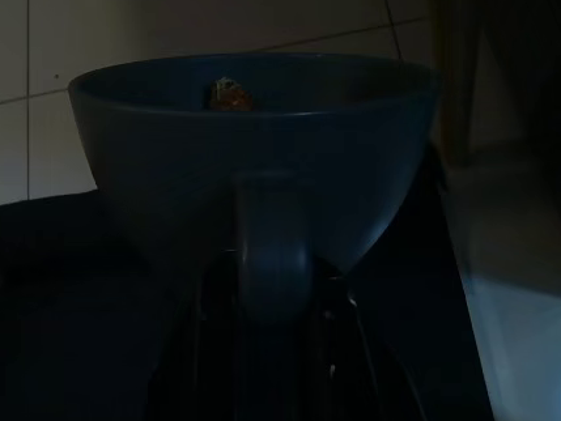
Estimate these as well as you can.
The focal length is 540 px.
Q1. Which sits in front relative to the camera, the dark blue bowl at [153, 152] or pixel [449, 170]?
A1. The dark blue bowl at [153, 152].

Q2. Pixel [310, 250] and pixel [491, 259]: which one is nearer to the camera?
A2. Pixel [310, 250].

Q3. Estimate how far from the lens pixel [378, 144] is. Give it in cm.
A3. Approximately 12 cm.

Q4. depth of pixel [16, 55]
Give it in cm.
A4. Approximately 79 cm.

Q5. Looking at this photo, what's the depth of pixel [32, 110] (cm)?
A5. Approximately 76 cm.

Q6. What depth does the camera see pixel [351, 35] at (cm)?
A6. Approximately 80 cm.

